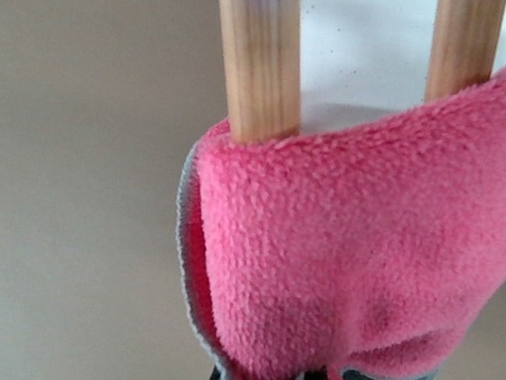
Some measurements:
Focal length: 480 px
how far r the fingers from the magenta-pink cloth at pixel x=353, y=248
approx 3.2 inches
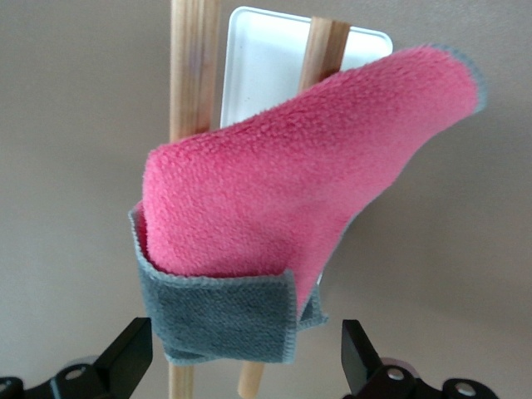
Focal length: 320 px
how far r the fingers from the white tray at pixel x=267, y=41
approx 7.1 inches
